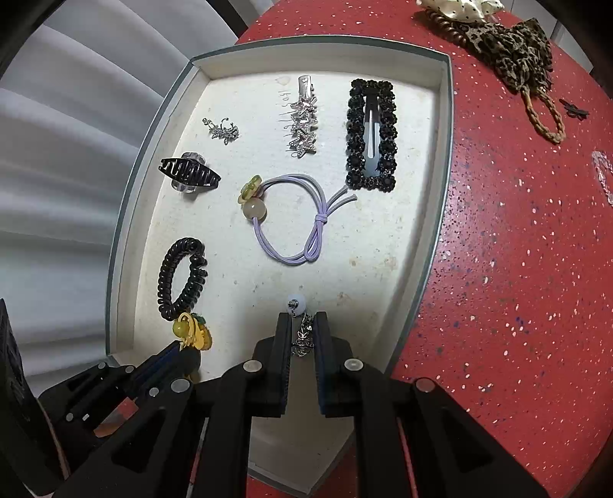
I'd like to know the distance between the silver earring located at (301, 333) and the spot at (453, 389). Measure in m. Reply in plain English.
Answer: Estimated: 0.101 m.
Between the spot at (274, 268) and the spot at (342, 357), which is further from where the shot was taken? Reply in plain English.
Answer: That would be the spot at (274, 268).
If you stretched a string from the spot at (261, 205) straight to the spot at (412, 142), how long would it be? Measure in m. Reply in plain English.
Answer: Around 0.097 m, point to point.
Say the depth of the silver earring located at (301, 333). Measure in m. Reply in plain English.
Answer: Around 0.127 m.
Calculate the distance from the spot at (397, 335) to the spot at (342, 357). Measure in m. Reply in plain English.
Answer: Looks like 0.027 m.
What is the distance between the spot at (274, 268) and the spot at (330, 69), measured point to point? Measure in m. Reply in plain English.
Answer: About 0.147 m apart.
